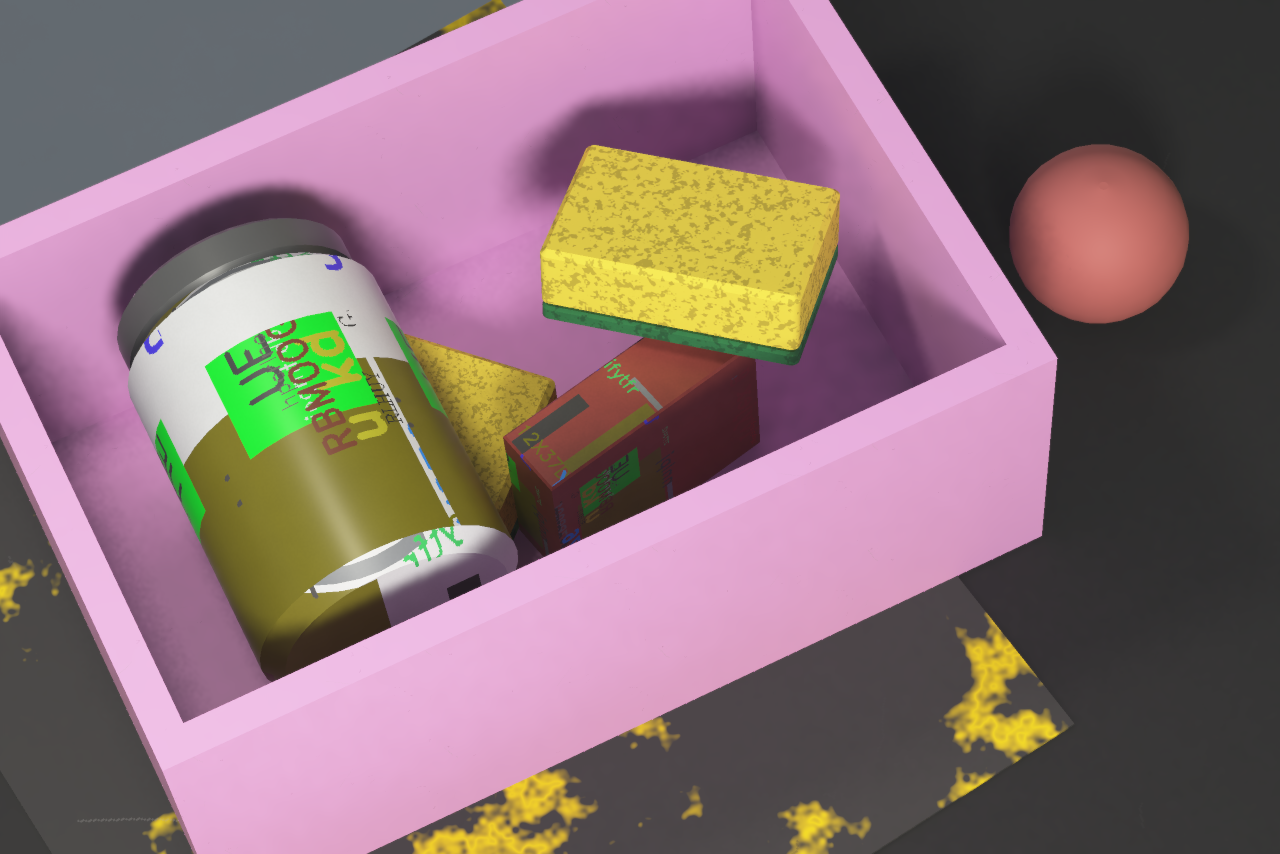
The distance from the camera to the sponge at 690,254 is 1187 mm.
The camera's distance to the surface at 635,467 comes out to 1214 mm.
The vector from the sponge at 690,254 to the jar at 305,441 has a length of 141 mm.
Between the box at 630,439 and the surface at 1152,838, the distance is 212 mm.
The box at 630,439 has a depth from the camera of 1197 mm.
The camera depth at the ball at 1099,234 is 1237 mm.
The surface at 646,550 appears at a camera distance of 1119 mm.
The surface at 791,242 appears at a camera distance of 1190 mm.
